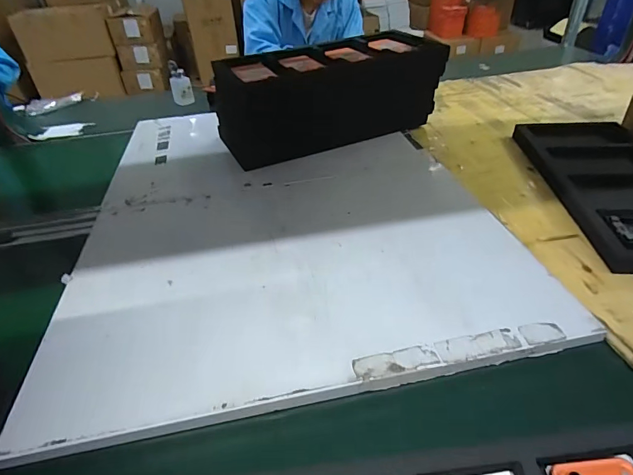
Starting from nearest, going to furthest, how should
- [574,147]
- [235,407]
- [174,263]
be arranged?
[235,407], [174,263], [574,147]

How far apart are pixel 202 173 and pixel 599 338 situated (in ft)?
2.455

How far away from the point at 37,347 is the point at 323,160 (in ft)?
2.037

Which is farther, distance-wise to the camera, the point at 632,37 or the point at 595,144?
the point at 632,37

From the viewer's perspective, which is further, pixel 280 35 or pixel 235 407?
pixel 280 35

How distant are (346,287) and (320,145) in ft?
1.541

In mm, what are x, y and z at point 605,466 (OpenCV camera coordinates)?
(264, 209, 361)

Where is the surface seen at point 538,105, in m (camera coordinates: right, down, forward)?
(0.616, -0.367, 1.098)

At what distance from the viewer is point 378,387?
445 mm

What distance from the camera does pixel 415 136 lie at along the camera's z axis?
95.9cm

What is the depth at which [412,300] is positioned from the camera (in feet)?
1.754

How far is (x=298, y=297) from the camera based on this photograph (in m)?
0.550

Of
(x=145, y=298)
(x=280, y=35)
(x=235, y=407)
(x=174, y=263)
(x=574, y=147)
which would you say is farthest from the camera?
(x=280, y=35)

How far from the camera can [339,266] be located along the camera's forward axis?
0.591 metres

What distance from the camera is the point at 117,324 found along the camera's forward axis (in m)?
0.527

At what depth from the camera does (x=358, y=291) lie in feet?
1.817

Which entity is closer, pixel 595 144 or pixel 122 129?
pixel 595 144

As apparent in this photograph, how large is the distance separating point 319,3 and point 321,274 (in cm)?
120.9

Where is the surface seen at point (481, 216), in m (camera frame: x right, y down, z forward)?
(0.279, -0.035, 0.669)

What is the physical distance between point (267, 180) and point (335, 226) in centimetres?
21.9

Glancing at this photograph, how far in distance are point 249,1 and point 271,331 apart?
1255 millimetres

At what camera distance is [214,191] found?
2.585ft

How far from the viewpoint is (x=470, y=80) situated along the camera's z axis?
1285 millimetres
